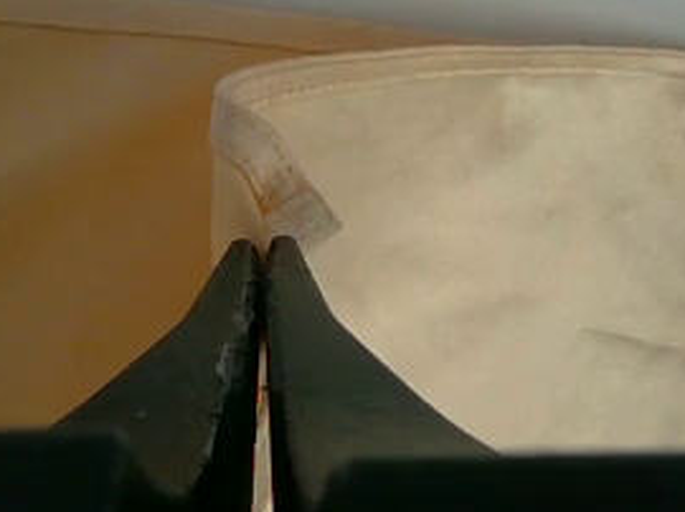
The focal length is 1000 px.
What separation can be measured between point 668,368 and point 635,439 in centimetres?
2.3

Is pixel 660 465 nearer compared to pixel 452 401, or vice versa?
pixel 660 465

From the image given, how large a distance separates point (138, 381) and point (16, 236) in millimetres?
127

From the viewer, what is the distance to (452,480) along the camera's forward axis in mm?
35

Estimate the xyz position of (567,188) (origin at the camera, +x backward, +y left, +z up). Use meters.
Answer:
(-0.276, -0.061, 0.019)

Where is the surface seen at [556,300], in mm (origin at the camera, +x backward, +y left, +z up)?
(-280, -58, -11)

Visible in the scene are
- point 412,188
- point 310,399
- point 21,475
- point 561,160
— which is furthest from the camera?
point 561,160

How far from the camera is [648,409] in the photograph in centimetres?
30.3

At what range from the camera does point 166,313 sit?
0.23 meters

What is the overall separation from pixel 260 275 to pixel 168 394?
0.04 m

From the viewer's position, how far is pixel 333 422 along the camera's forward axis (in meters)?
0.08

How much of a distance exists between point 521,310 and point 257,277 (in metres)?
0.16

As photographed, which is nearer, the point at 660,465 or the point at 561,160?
the point at 660,465

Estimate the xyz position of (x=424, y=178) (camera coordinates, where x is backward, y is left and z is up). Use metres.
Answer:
(-0.253, -0.020, 0.020)

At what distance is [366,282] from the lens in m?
0.25

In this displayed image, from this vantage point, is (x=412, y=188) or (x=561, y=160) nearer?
(x=412, y=188)

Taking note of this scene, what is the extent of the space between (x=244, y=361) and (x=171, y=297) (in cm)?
13.0

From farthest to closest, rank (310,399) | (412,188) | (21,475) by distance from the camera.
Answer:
(412,188) > (310,399) > (21,475)

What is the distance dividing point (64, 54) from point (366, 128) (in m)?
0.07

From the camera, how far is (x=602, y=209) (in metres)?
0.28

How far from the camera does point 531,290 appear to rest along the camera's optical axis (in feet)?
0.90

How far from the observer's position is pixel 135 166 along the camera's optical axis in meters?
0.22

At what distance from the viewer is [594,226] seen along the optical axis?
11.13 inches
